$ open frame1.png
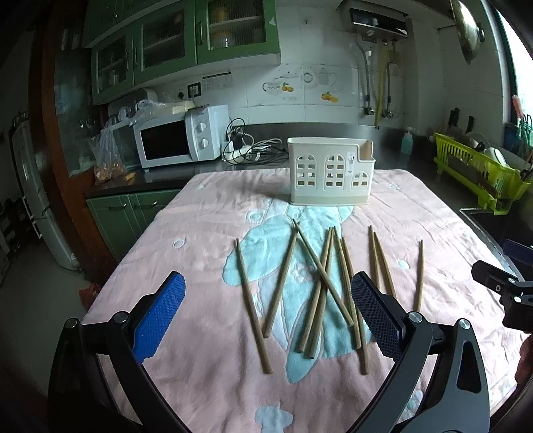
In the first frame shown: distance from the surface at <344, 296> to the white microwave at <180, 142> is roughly 35.2in
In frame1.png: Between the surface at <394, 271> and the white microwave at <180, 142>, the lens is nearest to the surface at <394, 271>.
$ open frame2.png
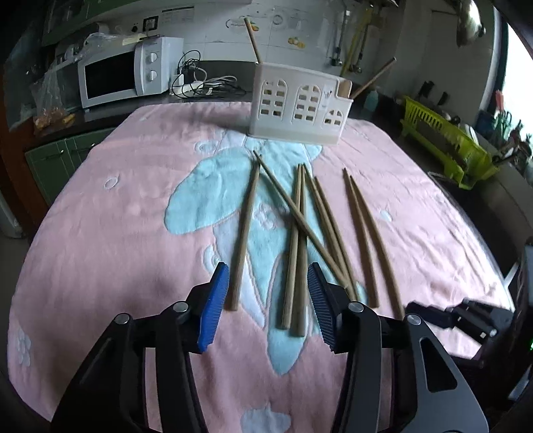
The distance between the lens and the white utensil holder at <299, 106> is 13.0in.
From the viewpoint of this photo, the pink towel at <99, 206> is 7.7in away.
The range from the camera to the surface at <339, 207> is 10.3in.
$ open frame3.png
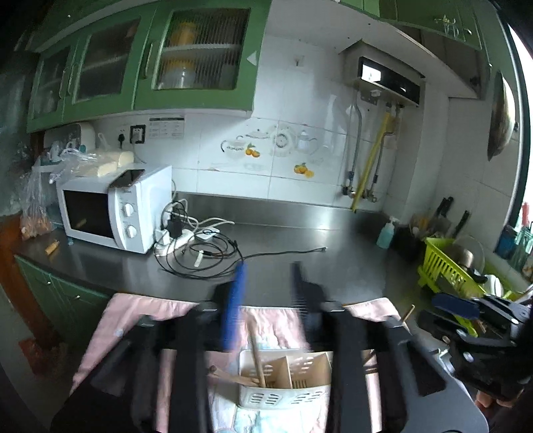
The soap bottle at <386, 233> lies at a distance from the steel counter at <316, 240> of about 14.2in.
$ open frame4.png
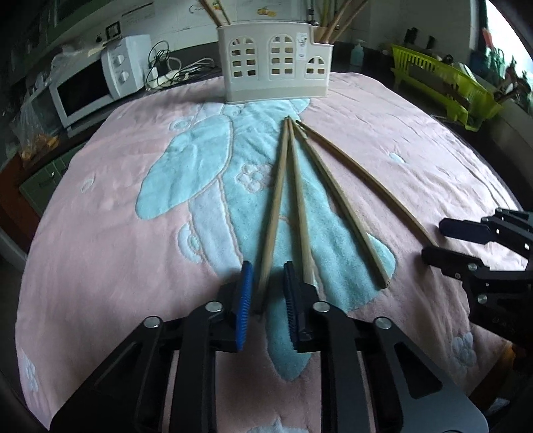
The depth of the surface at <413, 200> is 6.5in.
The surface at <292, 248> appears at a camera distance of 5.5in.
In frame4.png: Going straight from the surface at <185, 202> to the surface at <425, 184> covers 9.9in.
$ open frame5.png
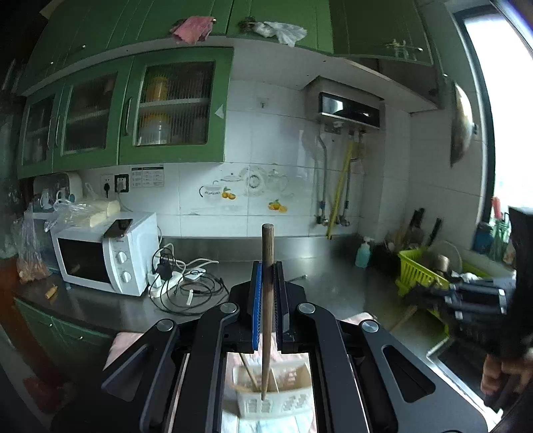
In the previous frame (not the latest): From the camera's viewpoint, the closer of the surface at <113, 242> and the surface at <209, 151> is the surface at <113, 242>.
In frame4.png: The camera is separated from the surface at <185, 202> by 6.6in.
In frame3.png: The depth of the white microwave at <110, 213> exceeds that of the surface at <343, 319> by 17.0in.
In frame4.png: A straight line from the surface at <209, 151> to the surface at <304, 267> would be 6.4in long.
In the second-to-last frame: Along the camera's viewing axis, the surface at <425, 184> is 7.1in out.
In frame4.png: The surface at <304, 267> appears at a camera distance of 5.1in.
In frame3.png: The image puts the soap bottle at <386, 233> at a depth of 34.8in.
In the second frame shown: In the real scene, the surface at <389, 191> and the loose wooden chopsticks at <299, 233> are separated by 8.4in, point to point.
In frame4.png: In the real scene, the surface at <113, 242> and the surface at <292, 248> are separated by 6.0in, point to point.
